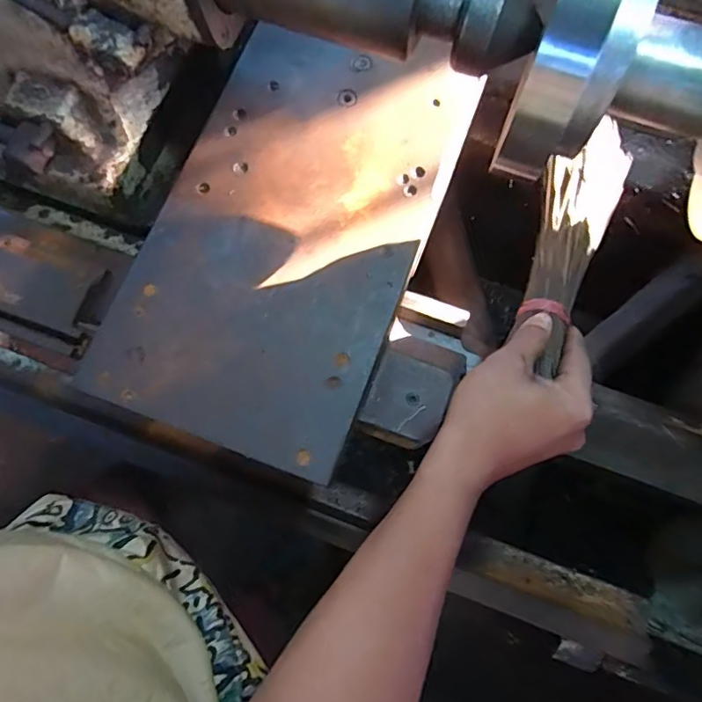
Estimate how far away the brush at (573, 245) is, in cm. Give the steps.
Edges: (617, 124), (535, 371)
Real size across the view ~ 21.4 cm
Size in the image = sqrt((617 - 535)**2 + (371 - 124)**2) = 260 px
Focal length ~ 530 px
Depth = focal length * real size / size in the image = 530 * 21.4 / 260 = 43.6 cm
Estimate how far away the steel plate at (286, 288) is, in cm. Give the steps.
Edges: (426, 37), (254, 460)
Real size across the view ~ 38.9 cm
Size in the image = sqrt((426 - 254)**2 + (460 - 37)**2) = 457 px
Depth = focal length * real size / size in the image = 530 * 38.9 / 457 = 45.1 cm
